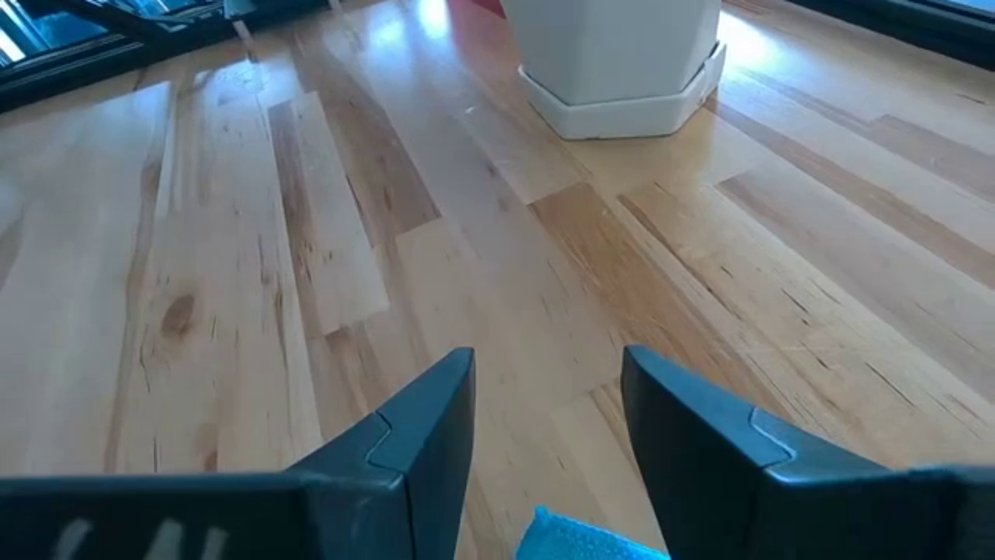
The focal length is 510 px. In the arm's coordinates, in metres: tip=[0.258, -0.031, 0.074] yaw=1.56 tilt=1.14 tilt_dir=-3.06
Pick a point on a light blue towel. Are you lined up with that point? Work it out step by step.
Light blue towel: pixel (562, 539)
Spot straight below the gripper: (586, 511)
Gap right in the picture ≈ -0.008 m
Gap up in the picture ≈ -0.012 m
Picture right, in the arm's axes = (cos(yaw), sin(yaw)) = (cos(1.56), sin(1.56)) = (0.011, 1.000)
Picture up, in the arm's axes = (-sin(yaw), cos(yaw)) = (-1.000, 0.011)
Move = gap right * picture right + gap up * picture up = -0.008 * (0.011, 1.000) + (-0.012) * (-1.000, 0.011) = (0.012, -0.008) m
New position = tip + move = (0.258, -0.031) + (0.012, -0.008) = (0.270, -0.039) m
Length of the move = sqrt(0.012^2 + (-0.008)^2) = 0.014 m
Lined up (within 0.02 m)? 0.014 < 0.02, so yes
